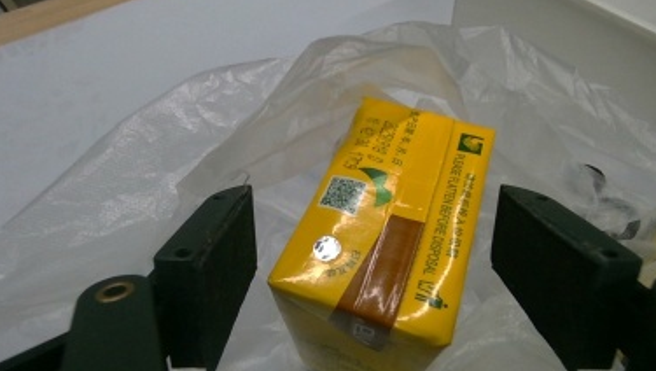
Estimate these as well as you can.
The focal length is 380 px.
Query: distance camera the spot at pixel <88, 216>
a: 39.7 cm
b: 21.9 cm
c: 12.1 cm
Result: b
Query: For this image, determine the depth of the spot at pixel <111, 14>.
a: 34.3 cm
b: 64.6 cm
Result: a
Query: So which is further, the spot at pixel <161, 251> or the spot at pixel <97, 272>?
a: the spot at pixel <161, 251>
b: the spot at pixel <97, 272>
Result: b
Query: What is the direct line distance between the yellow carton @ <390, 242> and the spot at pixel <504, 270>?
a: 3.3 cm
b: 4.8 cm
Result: a
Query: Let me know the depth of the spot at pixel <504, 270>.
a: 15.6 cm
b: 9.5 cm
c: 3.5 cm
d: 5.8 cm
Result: b
